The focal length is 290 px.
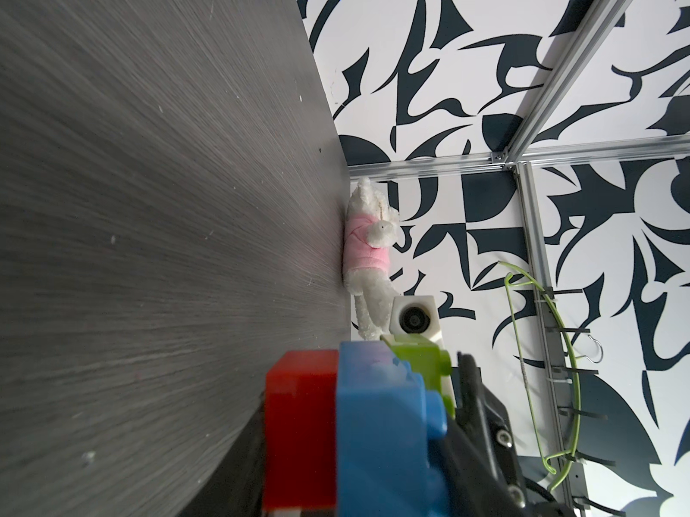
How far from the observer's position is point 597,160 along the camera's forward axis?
689mm

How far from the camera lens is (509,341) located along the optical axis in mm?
649

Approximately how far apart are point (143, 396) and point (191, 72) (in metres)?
0.15

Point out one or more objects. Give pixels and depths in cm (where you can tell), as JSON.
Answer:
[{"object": "long blue brick", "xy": [381, 425]}, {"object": "red brick", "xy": [300, 411], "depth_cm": 7.9}]

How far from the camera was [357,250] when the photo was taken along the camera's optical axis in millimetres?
529

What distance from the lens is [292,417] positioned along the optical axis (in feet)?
0.26

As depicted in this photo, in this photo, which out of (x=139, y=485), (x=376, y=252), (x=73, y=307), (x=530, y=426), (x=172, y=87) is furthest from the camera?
(x=530, y=426)

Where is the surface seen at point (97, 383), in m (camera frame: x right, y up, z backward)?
(-0.087, -0.041, -0.103)

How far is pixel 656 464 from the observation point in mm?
572

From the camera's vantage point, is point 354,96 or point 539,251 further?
point 539,251

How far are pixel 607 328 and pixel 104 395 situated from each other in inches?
32.92

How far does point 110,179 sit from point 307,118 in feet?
1.01

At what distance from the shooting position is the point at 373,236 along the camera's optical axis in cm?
50.3

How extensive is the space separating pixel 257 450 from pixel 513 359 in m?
0.71

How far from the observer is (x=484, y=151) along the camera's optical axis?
71.1cm

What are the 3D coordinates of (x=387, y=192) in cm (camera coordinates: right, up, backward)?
(11.2, 16.2, -75.0)

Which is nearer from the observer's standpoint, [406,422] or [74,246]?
[406,422]

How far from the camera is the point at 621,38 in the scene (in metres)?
0.43
